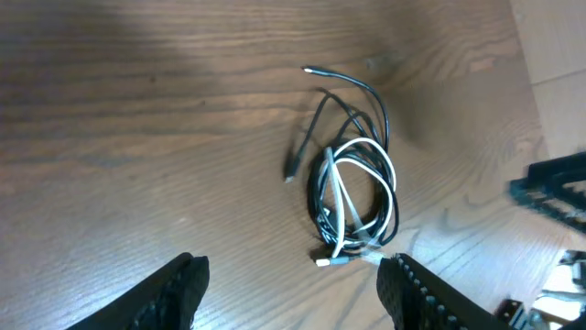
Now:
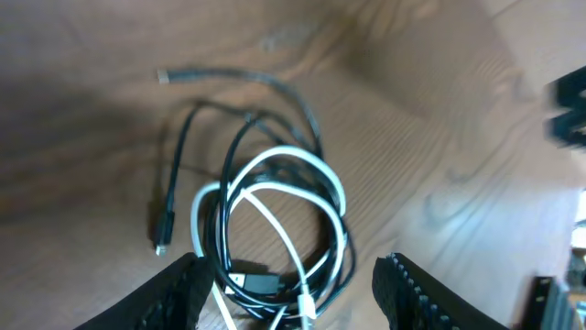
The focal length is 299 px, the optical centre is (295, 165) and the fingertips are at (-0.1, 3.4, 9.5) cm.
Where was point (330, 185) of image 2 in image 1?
[389, 172]
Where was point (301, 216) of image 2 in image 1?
[365, 189]
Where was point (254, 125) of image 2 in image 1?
[353, 118]
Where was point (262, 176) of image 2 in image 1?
[350, 153]
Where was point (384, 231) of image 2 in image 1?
[411, 221]
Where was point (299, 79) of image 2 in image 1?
[385, 94]
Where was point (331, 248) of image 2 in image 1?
[380, 216]
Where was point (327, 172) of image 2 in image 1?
[390, 164]
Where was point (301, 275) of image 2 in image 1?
[357, 227]
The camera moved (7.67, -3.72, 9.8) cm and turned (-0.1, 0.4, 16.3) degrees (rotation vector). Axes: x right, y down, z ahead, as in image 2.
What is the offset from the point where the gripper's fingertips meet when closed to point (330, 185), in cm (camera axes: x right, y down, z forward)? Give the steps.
Same point in image 1: (389, 172)
Lens distortion: small
Corrected for the turn = (389, 172) rotated by (0.1, -0.4, -16.3) degrees = (385, 145)
Shift in x = 385 - 330 = 55 px
Pixels from centre = 385 - 295 = 90 px
Depth = (focal length × move right - pixels from centre × move ahead) / shift = (299 × 7.67 - 90 × 9.8) / 55 = (2293.33 - 882) / 55 = 1411.33 / 55 = 25.7 cm
Right of the camera = (x - centre x) × depth / focal length = (330 - 295) × 25.7 / 299 = 3.0 cm
Down from the camera = (y - centre y) × depth / focal length = (185 - 165) × 25.7 / 299 = 1.7 cm
Offset = (right, down, depth) - fingertips = (3.0, 1.7, 25.7) - (-0.1, 3.4, 9.5) = (3.1, -1.7, 16.2) cm
Between the fingers? no
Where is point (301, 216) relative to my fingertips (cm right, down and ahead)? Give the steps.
Same point in image 1: (365, 189)
Lens distortion: small
Corrected for the turn = (365, 189) rotated by (0.1, -0.4, -16.3) degrees = (367, 168)
Shift in x = 367 - 301 = 66 px
Pixels from centre = 367 - 295 = 72 px
Depth = (focal length × move right - pixels from centre × move ahead) / shift = (299 × 7.67 - 72 × 9.8) / 66 = (2293.33 - 705.6) / 66 = 1587.73 / 66 = 24.1 cm
Right of the camera = (x - centre x) × depth / focal length = (301 - 295) × 24.1 / 299 = 0.5 cm
Down from the camera = (y - centre y) × depth / focal length = (216 - 165) × 24.1 / 299 = 4.1 cm
Offset = (right, down, depth) - fingertips = (0.5, 4.1, 24.1) - (-0.1, 3.4, 9.5) = (0.6, 0.7, 14.6) cm
Between the fingers? no
